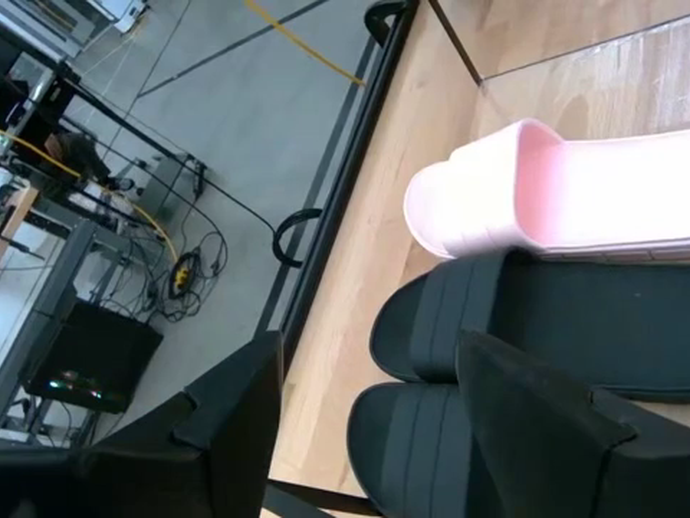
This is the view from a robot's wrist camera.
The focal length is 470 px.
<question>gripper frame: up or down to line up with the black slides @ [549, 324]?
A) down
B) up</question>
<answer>A</answer>
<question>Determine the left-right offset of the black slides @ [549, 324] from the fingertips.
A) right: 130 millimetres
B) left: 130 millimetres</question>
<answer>A</answer>
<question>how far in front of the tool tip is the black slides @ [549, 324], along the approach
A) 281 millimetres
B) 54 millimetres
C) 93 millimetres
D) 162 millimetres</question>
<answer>D</answer>
